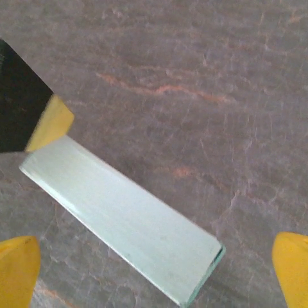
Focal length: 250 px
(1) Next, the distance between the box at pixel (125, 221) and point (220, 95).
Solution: ~20.9 cm
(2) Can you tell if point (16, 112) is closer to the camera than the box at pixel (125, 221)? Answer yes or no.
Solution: yes
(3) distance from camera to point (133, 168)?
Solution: ~28.4 cm
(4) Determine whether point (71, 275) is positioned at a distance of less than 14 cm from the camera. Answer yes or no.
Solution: no
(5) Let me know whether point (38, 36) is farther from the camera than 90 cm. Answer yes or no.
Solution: no
